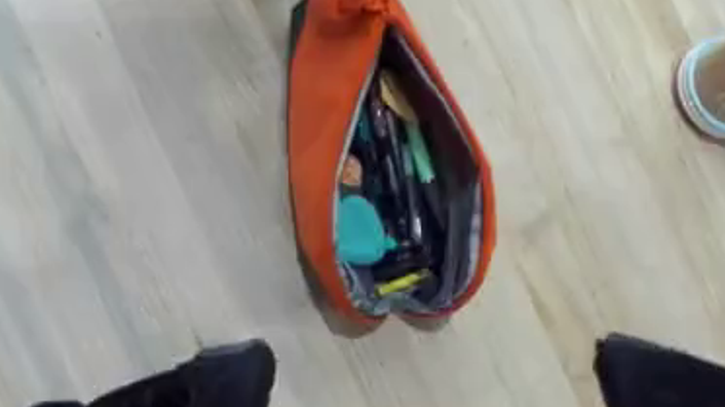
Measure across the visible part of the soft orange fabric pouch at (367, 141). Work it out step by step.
True size ≈ 10.9 cm
Endpoints: (289, 150), (473, 131)
Size in pixels = sqrt((473 - 289)^2 + (150 - 131)^2) = 185 px
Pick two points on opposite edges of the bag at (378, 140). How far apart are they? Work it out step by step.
True size ≈ 10.8 cm
Endpoints: (289, 150), (471, 131)
Size in pixels = sqrt((471 - 289)^2 + (150 - 131)^2) = 183 px
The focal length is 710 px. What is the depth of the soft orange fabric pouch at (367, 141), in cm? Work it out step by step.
Depth = focal length * true size / size in pixels = 710 * 10.9 / 185 = 41.8 cm
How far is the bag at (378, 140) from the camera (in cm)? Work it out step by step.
Depth = focal length * true size / size in pixels = 710 * 10.8 / 183 = 41.9 cm
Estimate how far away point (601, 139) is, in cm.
53.4
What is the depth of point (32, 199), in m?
0.415
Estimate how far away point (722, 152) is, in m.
0.565
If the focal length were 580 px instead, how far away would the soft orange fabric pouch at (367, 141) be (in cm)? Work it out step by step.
Depth = focal length * true size / size in pixels = 580 * 10.9 / 185 = 34.2 cm
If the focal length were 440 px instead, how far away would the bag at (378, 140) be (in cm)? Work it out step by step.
Depth = focal length * true size / size in pixels = 440 * 10.8 / 183 = 26.0 cm
